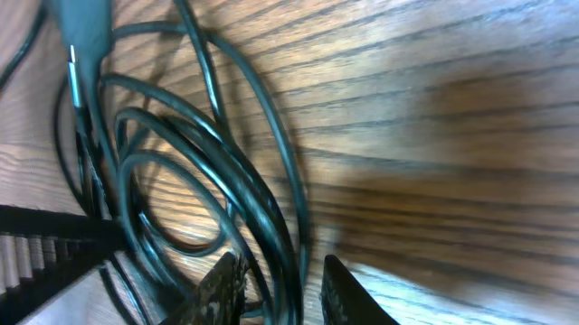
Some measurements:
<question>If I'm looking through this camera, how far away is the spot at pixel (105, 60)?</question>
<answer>5.9 in.</answer>
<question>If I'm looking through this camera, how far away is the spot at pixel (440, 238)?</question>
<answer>3.4 in.</answer>
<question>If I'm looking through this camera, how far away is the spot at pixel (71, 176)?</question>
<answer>7.6 in.</answer>
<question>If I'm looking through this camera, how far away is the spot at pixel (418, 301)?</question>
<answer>3.7 in.</answer>
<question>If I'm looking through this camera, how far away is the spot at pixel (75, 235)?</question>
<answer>5.5 in.</answer>
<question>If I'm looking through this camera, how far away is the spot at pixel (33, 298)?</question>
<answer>4.9 in.</answer>
